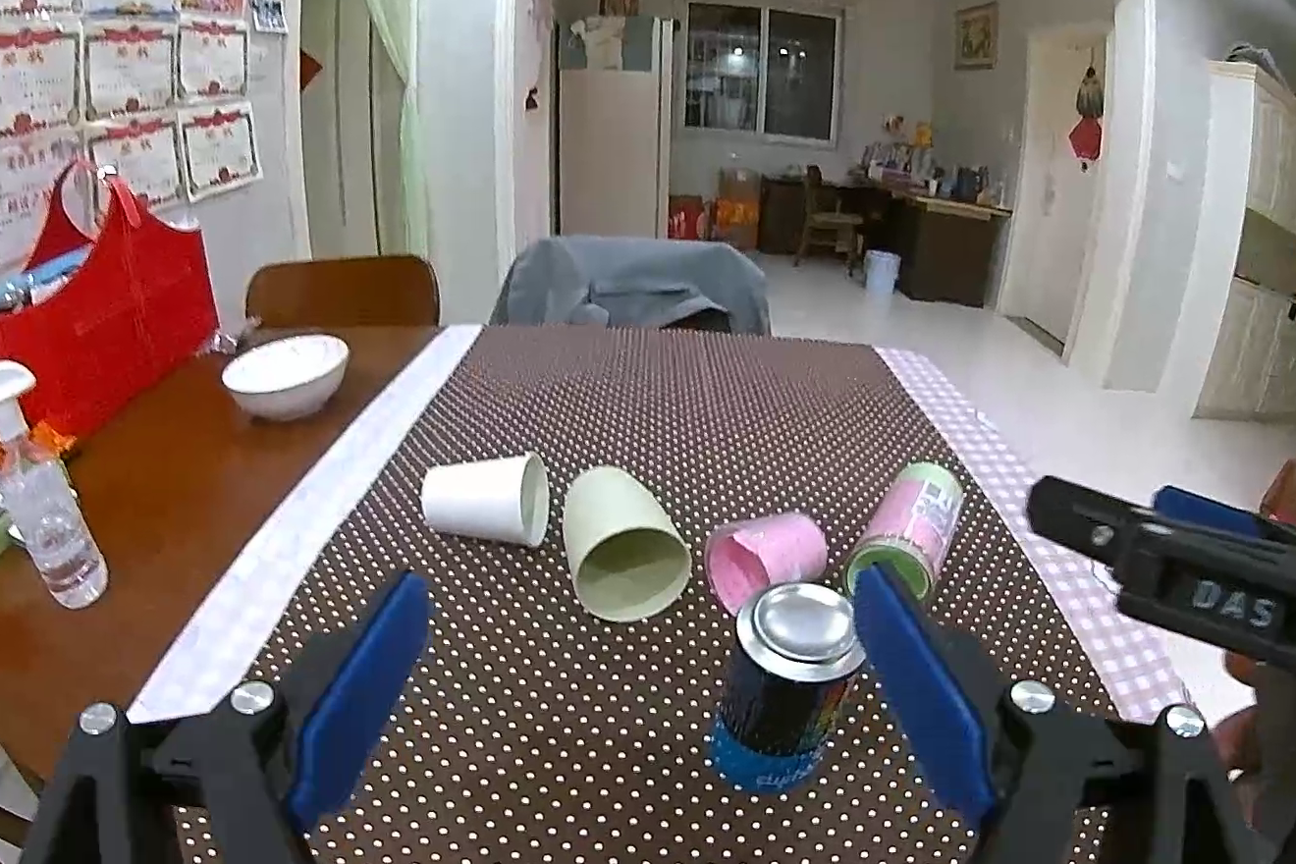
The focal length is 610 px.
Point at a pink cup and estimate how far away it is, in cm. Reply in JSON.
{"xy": [764, 558], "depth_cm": 38.0}
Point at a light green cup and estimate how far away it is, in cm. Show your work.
Pixel: (622, 558)
Opposite edges: (607, 465), (643, 619)
Apparent size = √((643 − 607)² + (619 − 465)²) = 158 px
Physical size ≈ 11.6 cm
Depth = focal length × physical size ÷ apparent size = 610 × 11.6 ÷ 158 = 44.8 cm
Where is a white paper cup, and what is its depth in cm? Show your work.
Pixel: (486, 500)
Opposite edges: (480, 460), (490, 541)
Apparent size = √((490 − 480)² + (541 − 460)²) = 82 px
Physical size ≈ 6.3 cm
Depth = focal length × physical size ÷ apparent size = 610 × 6.3 ÷ 82 = 46.9 cm
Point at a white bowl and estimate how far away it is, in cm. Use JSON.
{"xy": [286, 363], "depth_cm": 69.8}
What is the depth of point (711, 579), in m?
0.425
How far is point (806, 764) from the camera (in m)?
0.272
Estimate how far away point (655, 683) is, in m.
0.351
